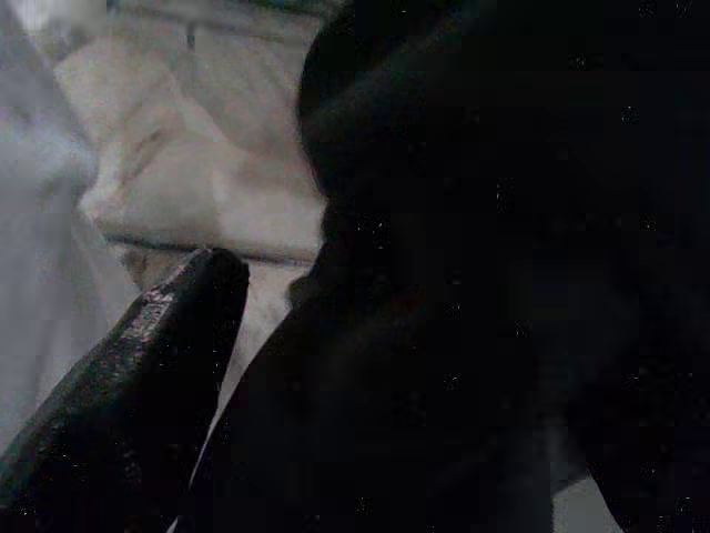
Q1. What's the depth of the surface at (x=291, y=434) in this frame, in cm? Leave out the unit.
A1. 6.7

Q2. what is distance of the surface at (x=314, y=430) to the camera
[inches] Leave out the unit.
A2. 2.6

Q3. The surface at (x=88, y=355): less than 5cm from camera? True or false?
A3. False

